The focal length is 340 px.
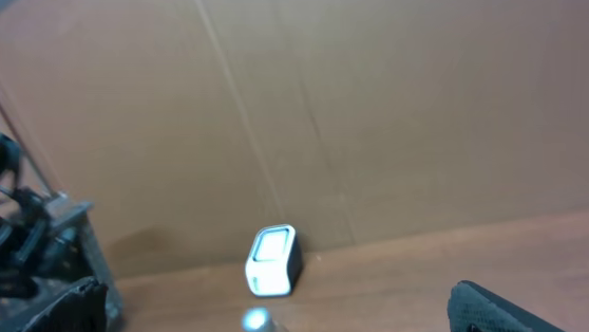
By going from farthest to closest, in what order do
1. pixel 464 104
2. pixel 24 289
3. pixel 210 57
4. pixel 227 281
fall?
1. pixel 227 281
2. pixel 210 57
3. pixel 464 104
4. pixel 24 289

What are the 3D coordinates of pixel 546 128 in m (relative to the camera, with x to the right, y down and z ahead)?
(0.416, -0.062, 0.571)

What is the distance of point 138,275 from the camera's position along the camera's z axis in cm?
98.4

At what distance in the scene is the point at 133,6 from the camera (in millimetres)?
701

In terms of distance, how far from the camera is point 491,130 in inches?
23.40

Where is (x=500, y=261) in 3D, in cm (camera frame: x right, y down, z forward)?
(33.0, 15.3, 54.8)

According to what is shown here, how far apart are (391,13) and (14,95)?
0.957 m

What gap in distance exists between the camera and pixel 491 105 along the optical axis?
1.908 feet

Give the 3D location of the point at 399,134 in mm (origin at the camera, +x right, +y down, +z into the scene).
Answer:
(195, -58, 640)

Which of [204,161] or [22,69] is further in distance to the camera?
[22,69]

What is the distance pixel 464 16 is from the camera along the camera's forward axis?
1.798 feet

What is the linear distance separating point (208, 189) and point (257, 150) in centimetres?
16.9

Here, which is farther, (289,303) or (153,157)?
(153,157)

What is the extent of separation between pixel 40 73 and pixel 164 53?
37.4 cm

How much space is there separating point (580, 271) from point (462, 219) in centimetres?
20.0

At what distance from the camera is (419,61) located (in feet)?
1.931

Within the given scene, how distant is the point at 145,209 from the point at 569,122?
36.20 inches

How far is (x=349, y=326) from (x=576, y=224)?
1.344 ft

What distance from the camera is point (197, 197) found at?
2.705 ft

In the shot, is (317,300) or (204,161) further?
(204,161)

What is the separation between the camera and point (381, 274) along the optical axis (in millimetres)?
619

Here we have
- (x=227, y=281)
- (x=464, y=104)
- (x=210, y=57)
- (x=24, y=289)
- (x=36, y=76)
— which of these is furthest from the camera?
(x=36, y=76)

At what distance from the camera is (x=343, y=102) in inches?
25.50
